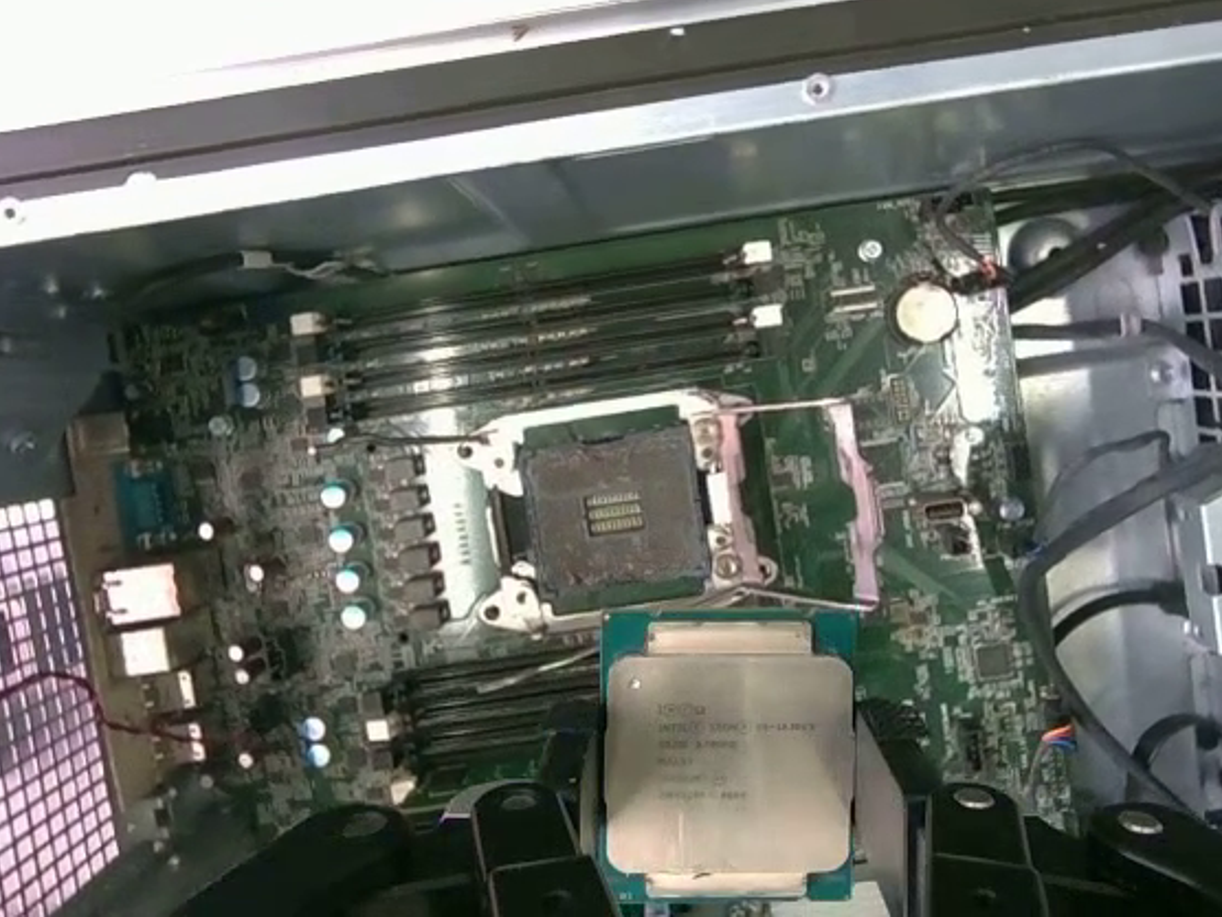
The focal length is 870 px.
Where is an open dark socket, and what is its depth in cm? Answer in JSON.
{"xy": [614, 524], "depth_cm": 29.8}
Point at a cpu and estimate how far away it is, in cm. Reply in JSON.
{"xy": [726, 764], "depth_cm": 14.7}
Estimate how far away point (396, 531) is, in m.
0.29
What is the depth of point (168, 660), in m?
0.27
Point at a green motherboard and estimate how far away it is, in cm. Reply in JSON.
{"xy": [941, 566], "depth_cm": 30.2}
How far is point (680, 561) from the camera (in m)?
0.30
